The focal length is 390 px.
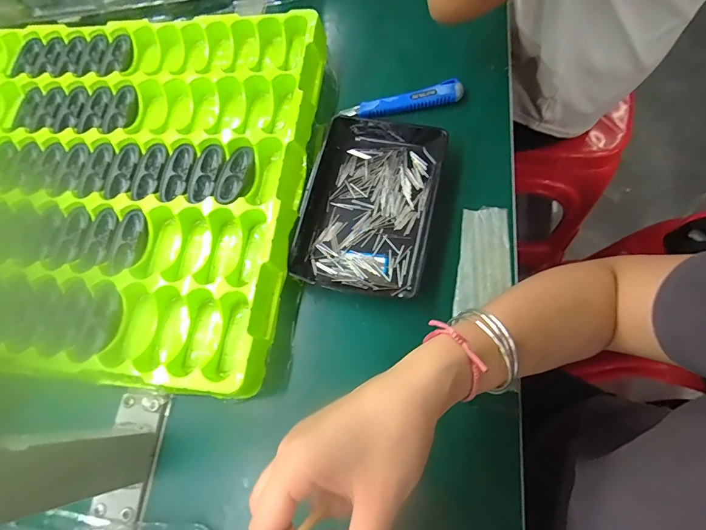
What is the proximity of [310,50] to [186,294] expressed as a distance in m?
0.272

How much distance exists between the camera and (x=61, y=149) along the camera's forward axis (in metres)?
0.420

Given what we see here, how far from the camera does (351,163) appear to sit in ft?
1.350

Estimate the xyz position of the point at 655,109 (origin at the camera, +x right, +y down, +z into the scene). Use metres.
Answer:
(0.980, -0.503, 1.259)

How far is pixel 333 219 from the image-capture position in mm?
390

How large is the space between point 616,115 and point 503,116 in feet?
1.432

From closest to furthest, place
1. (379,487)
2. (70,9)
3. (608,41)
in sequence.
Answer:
(379,487), (608,41), (70,9)

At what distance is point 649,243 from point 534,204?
1.254 ft

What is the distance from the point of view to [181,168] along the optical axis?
0.386m

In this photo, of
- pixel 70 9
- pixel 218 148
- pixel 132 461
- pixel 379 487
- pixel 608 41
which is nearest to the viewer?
pixel 379 487

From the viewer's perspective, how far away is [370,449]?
0.626 feet

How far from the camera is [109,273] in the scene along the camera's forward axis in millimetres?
352

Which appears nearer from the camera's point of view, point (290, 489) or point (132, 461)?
point (290, 489)

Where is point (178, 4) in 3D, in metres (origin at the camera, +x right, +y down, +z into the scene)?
(-0.226, -0.337, 0.502)

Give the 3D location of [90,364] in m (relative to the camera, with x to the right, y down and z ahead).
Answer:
(-0.215, 0.081, 0.318)

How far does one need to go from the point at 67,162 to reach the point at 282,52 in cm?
25.8

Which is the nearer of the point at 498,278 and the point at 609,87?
the point at 498,278

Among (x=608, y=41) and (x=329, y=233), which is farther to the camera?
(x=608, y=41)

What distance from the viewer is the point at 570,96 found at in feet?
1.710

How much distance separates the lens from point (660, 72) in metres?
1.220

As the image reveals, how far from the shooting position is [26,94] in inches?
17.86

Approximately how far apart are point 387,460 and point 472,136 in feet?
1.108

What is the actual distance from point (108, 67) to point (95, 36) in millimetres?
57
